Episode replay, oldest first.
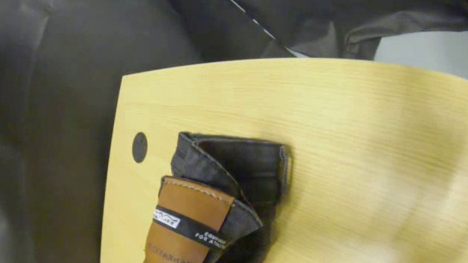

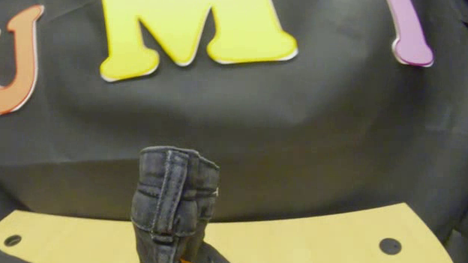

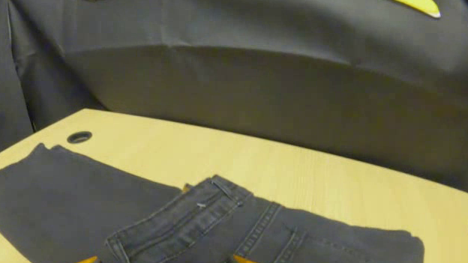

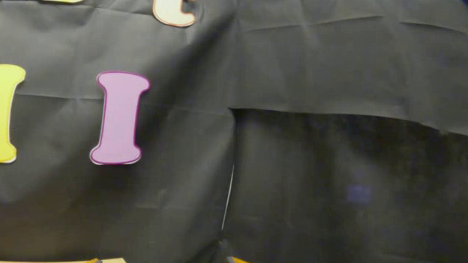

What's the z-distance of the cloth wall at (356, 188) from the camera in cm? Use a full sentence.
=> The estimated depth of the cloth wall at (356, 188) from the camera is 91.5cm.
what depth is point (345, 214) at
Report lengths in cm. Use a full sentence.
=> From where the picture was taken, point (345, 214) is about 90.7cm away.
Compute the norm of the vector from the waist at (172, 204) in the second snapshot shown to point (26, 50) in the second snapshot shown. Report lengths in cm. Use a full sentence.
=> Measured point to point, the waist at (172, 204) in the second snapshot shown and point (26, 50) in the second snapshot shown are 64.0cm apart.
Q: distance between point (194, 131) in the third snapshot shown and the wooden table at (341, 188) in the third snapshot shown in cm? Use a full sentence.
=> Between point (194, 131) in the third snapshot shown and the wooden table at (341, 188) in the third snapshot shown, the distance is 28.6cm.
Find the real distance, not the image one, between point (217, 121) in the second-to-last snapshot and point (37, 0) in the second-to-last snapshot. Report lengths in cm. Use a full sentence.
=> The Euclidean distance from point (217, 121) in the second-to-last snapshot to point (37, 0) in the second-to-last snapshot measures 65.9cm.
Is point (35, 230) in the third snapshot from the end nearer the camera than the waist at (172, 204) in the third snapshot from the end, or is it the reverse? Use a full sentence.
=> Comparing point (35, 230) in the third snapshot from the end with the waist at (172, 204) in the third snapshot from the end, the nearer to the camera is the waist at (172, 204) in the third snapshot from the end.
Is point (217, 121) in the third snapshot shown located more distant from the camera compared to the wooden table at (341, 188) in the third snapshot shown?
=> yep
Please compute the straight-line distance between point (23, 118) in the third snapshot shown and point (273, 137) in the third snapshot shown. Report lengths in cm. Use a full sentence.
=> As the crow flies, point (23, 118) in the third snapshot shown to point (273, 137) in the third snapshot shown is 81.3cm.
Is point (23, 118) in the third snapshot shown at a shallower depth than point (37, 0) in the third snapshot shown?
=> nope
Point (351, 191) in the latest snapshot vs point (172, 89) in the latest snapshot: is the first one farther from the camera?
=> nope
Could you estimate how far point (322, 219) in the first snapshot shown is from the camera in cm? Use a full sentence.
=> The distance from the camera to point (322, 219) in the first snapshot shown is 17.8cm.
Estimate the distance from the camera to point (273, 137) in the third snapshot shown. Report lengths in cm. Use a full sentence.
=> In camera coordinates, point (273, 137) in the third snapshot shown has a depth of 45.7cm.
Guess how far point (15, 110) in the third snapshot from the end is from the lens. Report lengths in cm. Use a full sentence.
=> Measured from the camera, point (15, 110) in the third snapshot from the end is 44.5cm away.
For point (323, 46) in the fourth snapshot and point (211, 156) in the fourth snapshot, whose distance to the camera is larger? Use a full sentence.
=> Between point (323, 46) in the fourth snapshot and point (211, 156) in the fourth snapshot, the one lying at greater depth is point (211, 156) in the fourth snapshot.
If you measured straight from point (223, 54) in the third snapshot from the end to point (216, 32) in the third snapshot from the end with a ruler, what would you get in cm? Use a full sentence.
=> The 3D distance between point (223, 54) in the third snapshot from the end and point (216, 32) in the third snapshot from the end comes to 5.6cm.
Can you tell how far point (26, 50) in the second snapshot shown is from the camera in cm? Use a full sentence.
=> The depth of point (26, 50) in the second snapshot shown is 41.6cm.
